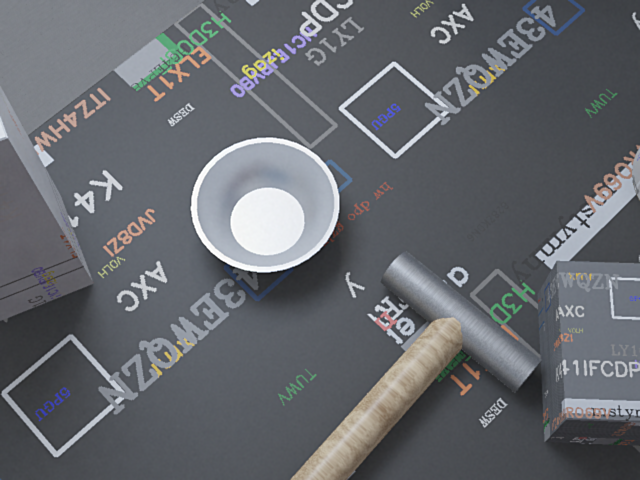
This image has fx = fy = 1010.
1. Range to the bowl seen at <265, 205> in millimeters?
686 mm.
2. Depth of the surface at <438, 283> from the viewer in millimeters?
641 mm.
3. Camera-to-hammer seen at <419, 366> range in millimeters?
619 mm.
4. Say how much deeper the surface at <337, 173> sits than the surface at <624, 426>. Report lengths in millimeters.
121 mm.
